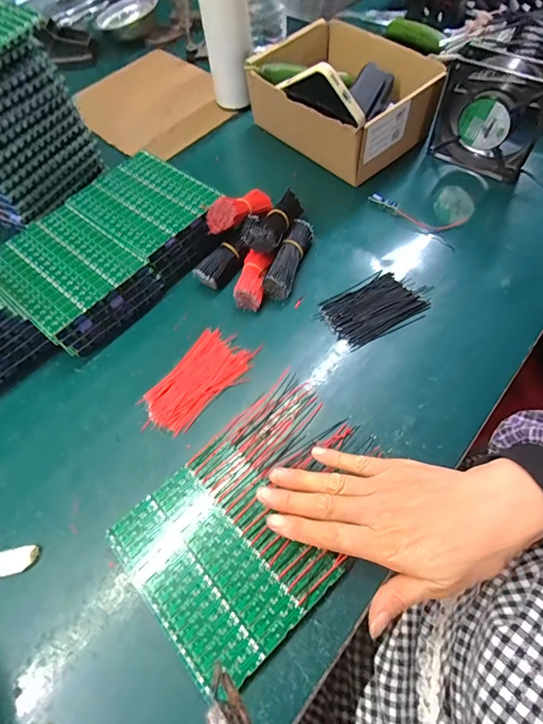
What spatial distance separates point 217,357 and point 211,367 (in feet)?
0.040

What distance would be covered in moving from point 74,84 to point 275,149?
1.338 ft

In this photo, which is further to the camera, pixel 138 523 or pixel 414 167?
pixel 414 167

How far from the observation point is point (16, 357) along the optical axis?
16.40 inches

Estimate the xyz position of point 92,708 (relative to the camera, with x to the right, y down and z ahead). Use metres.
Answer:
(-0.124, 0.241, 0.282)

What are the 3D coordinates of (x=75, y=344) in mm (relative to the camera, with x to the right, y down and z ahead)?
(-202, -18, 419)

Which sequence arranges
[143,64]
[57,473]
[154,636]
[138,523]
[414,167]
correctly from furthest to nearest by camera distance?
[143,64]
[414,167]
[57,473]
[138,523]
[154,636]

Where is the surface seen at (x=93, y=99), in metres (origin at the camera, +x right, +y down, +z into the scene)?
(-0.320, -0.473, 0.732)

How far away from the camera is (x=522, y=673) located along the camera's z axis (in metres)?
0.244

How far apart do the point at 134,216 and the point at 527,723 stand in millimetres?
534

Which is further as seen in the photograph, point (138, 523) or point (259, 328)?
point (259, 328)

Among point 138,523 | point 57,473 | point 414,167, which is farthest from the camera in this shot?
point 414,167

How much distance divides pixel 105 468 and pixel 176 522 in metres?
0.091

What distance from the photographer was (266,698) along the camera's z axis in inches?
11.04

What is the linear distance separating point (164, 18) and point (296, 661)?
0.999 metres

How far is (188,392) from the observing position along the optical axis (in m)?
0.400

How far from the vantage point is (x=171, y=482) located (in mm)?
350

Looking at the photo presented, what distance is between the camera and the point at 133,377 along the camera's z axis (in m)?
0.419

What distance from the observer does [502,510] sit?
0.265 m

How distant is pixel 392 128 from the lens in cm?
50.4

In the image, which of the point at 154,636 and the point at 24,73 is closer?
the point at 154,636

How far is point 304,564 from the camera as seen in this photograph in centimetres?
31.2

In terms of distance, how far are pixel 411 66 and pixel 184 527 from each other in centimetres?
62.1
